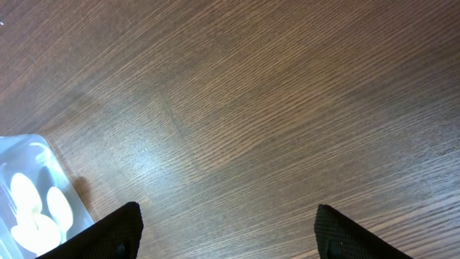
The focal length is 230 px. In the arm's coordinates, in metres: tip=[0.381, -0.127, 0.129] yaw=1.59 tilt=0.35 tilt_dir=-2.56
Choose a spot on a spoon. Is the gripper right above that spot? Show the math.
Spoon: at (60, 208)
Where the gripper would land: (255, 145)
Gap right in the image ~ -0.231 m
Gap up in the image ~ -0.087 m
Image right, in the arm's axes = (cos(yaw), sin(yaw)) = (cos(1.59), sin(1.59)) = (-0.019, 1.000)
Image up, in the arm's axes = (-sin(yaw), cos(yaw)) = (-1.000, -0.019)
Move = gap right * image right + gap up * image up = -0.231 * (-0.019, 1.000) + (-0.087) * (-1.000, -0.019) = (0.091, -0.229) m
Goal = tip + move = (0.381, -0.127) + (0.091, -0.229) = (0.472, -0.356) m
Distance to move = sqrt(0.091**2 + (-0.229)**2) = 0.246 m
Lined up (within 0.02 m)? 0.246 >= 0.02, so no
